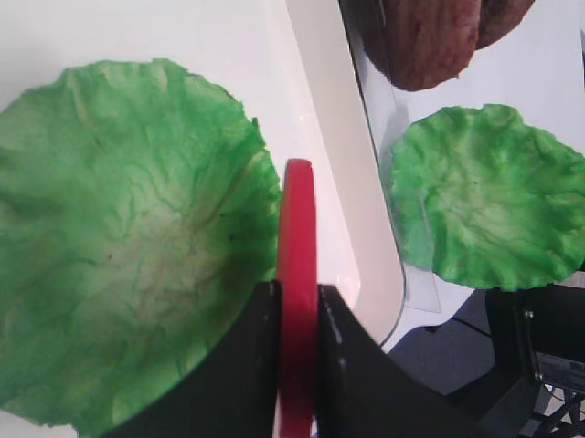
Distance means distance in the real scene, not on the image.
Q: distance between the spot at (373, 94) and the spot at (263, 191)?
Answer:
0.12 m
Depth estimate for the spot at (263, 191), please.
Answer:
0.18 m
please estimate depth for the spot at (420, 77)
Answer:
0.21 m
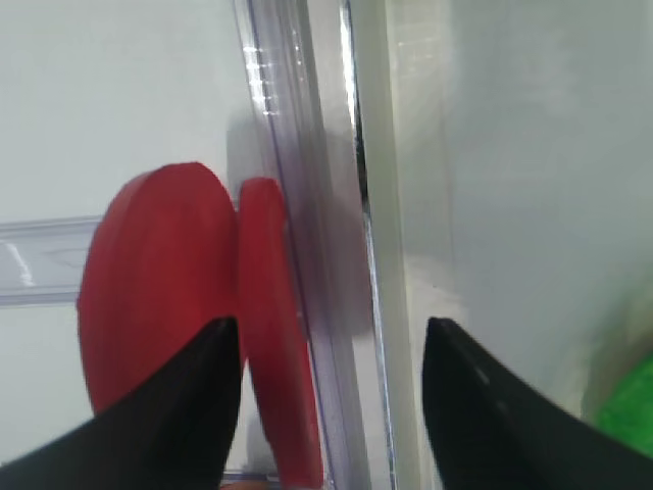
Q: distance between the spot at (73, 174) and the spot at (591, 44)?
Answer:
0.18 m
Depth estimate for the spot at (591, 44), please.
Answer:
0.14 m
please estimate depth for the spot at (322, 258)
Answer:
0.18 m
